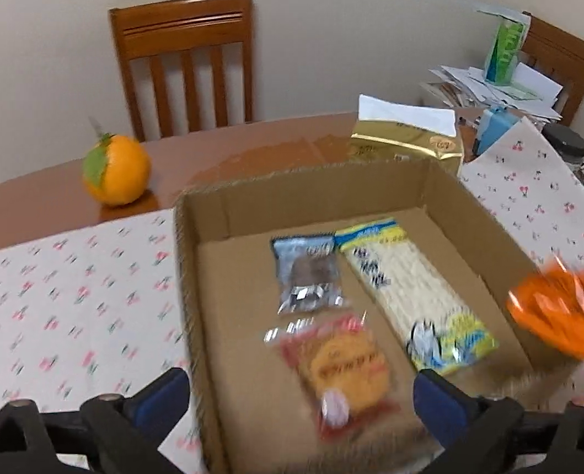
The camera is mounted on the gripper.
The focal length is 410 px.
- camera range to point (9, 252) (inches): 15
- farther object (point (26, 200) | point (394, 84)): point (394, 84)
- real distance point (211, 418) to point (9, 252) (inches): 14
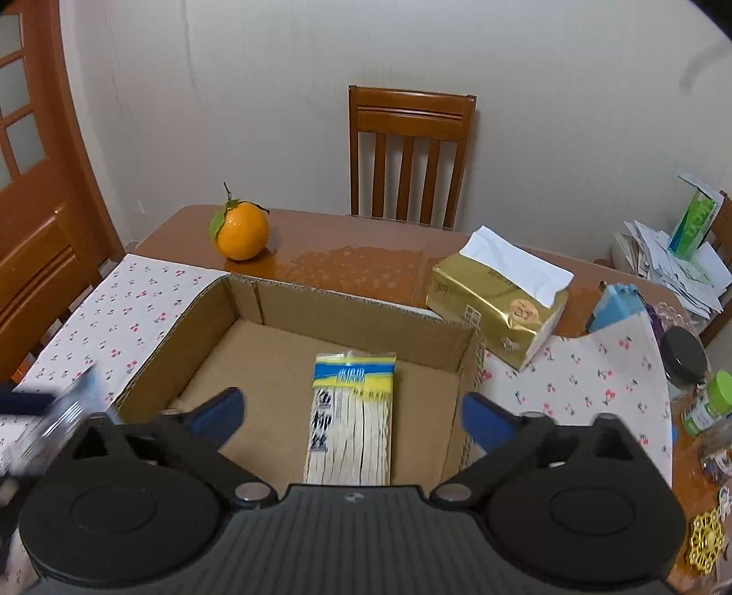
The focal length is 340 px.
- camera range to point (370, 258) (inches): 18
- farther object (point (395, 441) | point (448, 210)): point (448, 210)
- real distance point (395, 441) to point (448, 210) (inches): 36
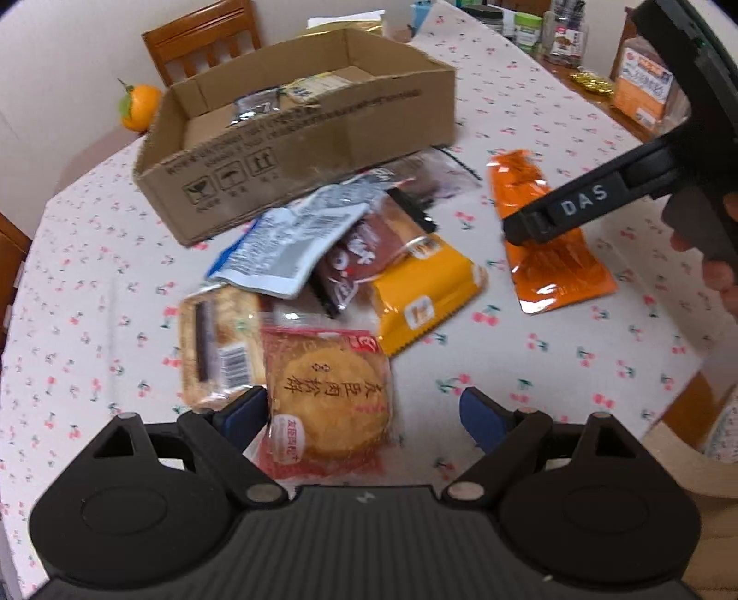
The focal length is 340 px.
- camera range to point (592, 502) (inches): 2
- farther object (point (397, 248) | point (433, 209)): point (433, 209)
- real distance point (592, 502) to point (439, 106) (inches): 11
